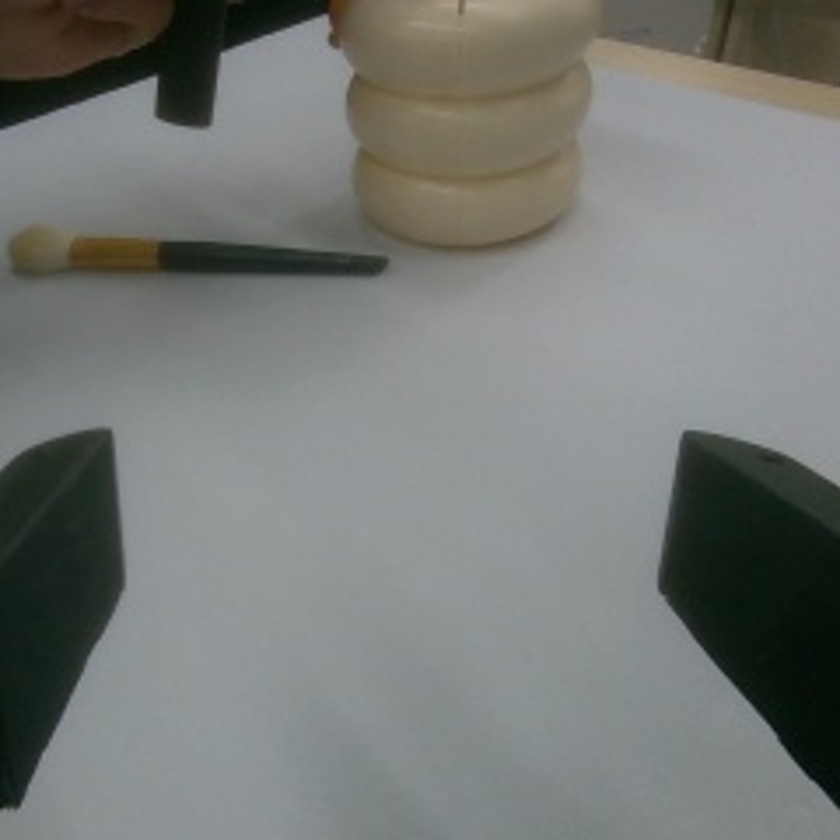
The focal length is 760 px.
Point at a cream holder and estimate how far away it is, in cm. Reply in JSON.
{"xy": [467, 92], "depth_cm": 27.8}
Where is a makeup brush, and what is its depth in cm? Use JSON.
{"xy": [47, 253], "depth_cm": 35.0}
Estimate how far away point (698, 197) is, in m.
0.337
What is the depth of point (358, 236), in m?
0.347
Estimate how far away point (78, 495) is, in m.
0.085
